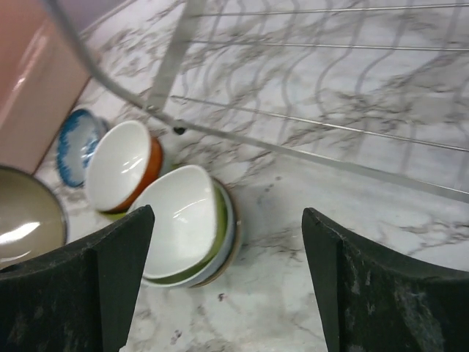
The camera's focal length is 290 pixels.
Along the gripper's pointing direction, the white bowl at (179,197) lies ahead of the fingertips by 4.1 inches.
The sideways correction needed to align the end effector with the white bowl at (179,197) is 2.2 inches left.
